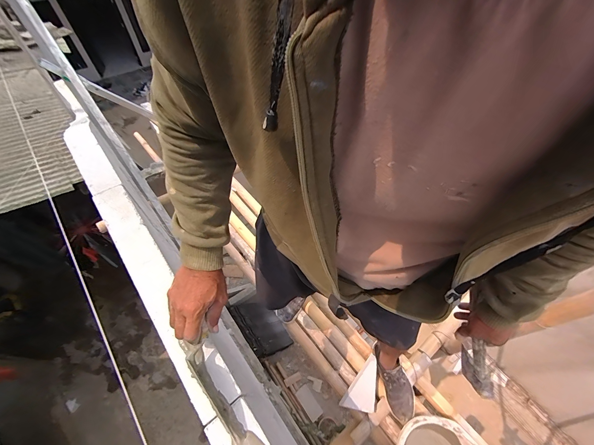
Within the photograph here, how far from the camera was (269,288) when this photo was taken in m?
0.755

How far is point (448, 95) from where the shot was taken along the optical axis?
15.1 cm

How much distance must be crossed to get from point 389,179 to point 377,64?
8.6cm

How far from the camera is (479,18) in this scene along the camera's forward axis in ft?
0.412

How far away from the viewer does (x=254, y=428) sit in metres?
0.434

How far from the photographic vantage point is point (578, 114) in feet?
0.461

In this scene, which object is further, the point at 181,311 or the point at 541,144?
the point at 181,311

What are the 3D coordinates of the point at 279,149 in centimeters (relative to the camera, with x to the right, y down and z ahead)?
(-1.4, -5.8, 20.5)

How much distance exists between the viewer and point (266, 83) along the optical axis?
0.576ft

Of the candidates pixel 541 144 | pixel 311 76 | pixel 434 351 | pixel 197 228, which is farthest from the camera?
pixel 434 351

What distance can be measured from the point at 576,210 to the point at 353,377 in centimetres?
119.2

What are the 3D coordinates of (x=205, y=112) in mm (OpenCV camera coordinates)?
(-104, -127, 299)

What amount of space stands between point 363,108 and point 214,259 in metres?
0.369

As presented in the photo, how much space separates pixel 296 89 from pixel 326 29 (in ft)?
0.094

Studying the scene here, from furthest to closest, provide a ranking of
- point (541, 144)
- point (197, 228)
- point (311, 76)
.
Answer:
point (197, 228)
point (541, 144)
point (311, 76)

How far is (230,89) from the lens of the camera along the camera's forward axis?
7.69 inches

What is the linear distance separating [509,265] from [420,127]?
116mm

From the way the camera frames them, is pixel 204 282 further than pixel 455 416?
No

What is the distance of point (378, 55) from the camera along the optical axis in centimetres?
14.6

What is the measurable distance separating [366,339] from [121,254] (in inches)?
40.85

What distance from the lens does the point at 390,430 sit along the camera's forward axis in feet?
3.351

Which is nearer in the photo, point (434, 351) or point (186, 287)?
point (186, 287)

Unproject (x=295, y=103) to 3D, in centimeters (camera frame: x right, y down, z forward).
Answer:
(-0.1, -6.3, 13.8)
